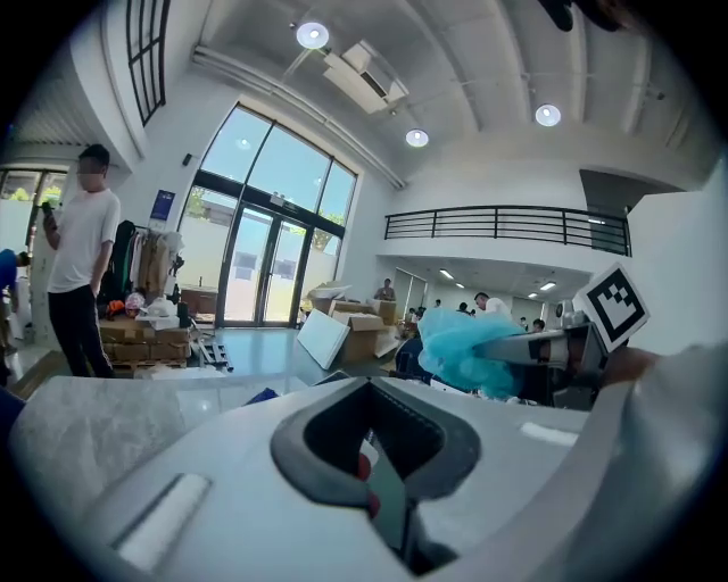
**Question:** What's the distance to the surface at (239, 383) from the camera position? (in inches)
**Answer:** It's roughly 23.2 inches from the lens.

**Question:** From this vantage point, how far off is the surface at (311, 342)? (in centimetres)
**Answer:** Maybe 270.6 centimetres.

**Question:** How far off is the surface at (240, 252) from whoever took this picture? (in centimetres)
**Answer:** It's about 267.6 centimetres away.

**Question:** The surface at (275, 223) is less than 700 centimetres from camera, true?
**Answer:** Yes.

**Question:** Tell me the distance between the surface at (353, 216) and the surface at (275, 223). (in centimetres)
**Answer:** Best guess: 189.4 centimetres.

